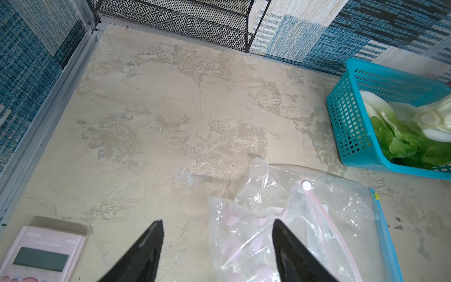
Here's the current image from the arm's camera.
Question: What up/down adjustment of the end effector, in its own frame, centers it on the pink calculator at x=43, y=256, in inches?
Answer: down by 5.7

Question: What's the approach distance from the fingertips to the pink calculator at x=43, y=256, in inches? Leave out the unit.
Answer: 2.4

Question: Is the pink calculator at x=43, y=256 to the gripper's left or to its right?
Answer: left

